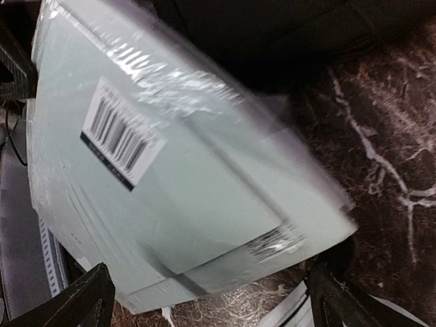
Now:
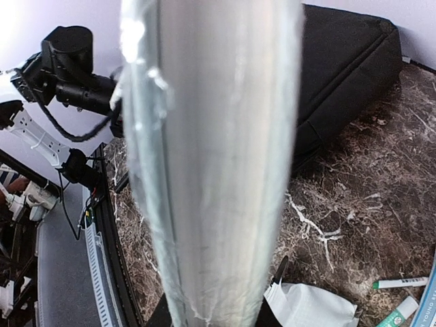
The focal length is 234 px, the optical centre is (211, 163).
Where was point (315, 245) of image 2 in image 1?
[391, 212]
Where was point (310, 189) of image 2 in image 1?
[384, 99]
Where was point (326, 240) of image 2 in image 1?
[412, 204]
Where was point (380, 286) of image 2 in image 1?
out of view
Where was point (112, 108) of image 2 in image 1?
out of view
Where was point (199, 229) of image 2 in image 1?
moved
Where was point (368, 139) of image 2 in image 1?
out of view
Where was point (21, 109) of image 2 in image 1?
out of view
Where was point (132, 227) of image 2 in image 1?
hidden
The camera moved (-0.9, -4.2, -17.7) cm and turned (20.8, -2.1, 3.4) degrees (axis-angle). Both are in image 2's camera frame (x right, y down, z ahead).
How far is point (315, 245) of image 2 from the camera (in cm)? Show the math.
Same point in image 1: (391, 212)
Lens distortion: too large to triangulate
Estimated depth ~ 27.7 cm
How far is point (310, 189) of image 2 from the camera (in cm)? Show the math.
Same point in image 1: (384, 99)
Lens distortion: too large to triangulate
Estimated depth ~ 32.3 cm
